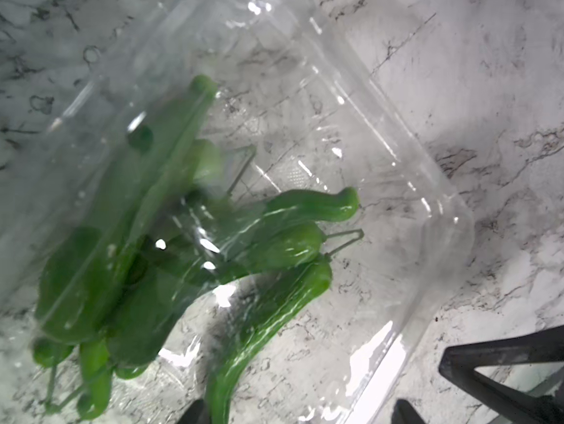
- To set a sponge in the same half of the image as the pepper @ <87, 268>, should the robot put it in the left or right half?
= left
- Which way should the camera pan to bring the pepper @ <87, 268> to the middle of the frame: right or left?
= left
